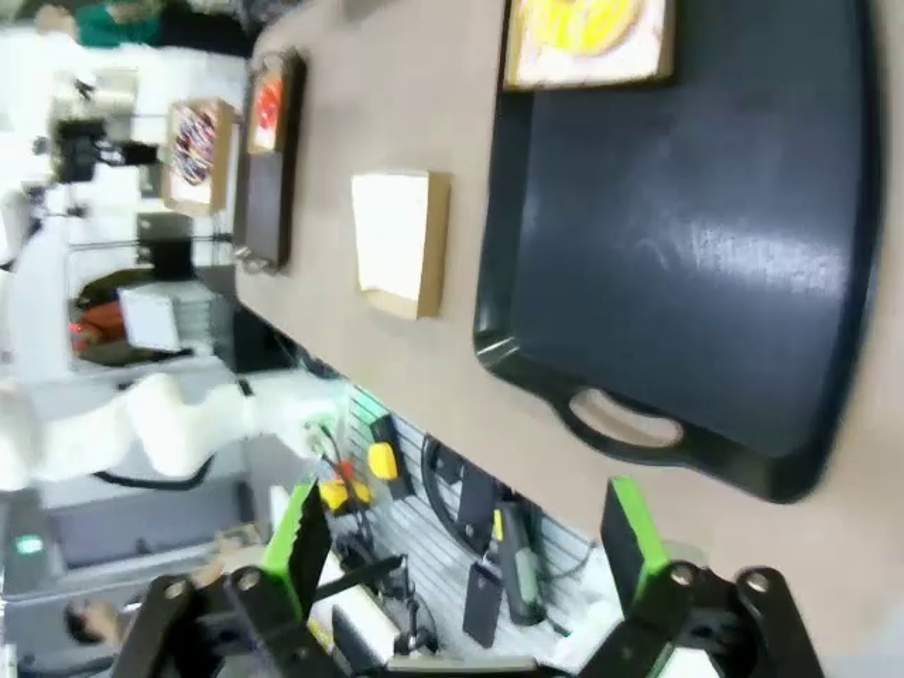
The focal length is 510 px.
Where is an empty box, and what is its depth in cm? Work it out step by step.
Location: (399, 240)
Opposite edges: (401, 171), (401, 317)
Size in the image = 317 - 171 = 146 px
True size ≈ 14.8 cm
Depth = focal length * true size / size in the image = 510 * 14.8 / 146 = 51.7 cm
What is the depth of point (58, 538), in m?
3.26
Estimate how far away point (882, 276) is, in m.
0.20
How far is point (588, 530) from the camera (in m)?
0.39
